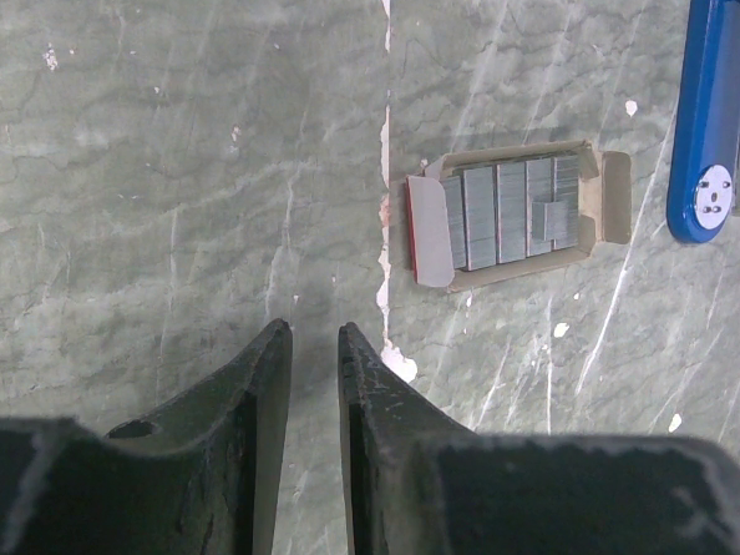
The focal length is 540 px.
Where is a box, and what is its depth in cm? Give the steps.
Pixel: (606, 202)
Edge pixels: (514, 147), (528, 274)
Span in the image = √((528 - 514)² + (274 - 147)²) = 128 px
Physical span ≈ 4.6 cm
Depth = focal length · physical span / span in the image = 540 · 4.6 / 128 = 19.4 cm
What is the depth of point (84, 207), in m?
0.134
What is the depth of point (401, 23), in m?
0.165
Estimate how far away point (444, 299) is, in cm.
18.9
